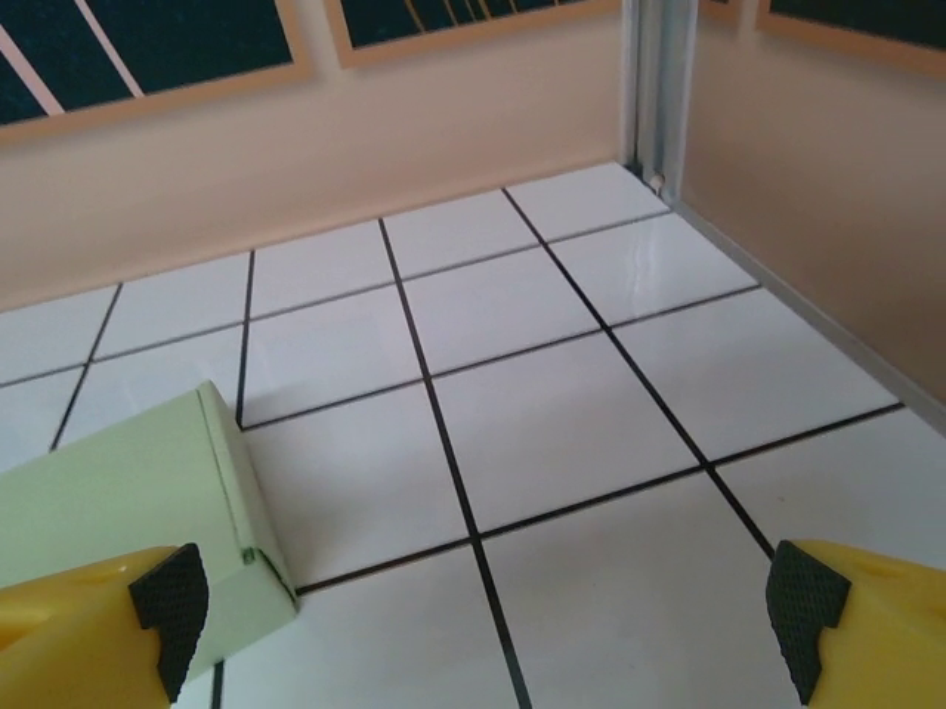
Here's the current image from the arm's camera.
Find the depth of the pale green block.
about 22.1 centimeters
need to line the fingers up with the pale green block, which way, left or right?
left
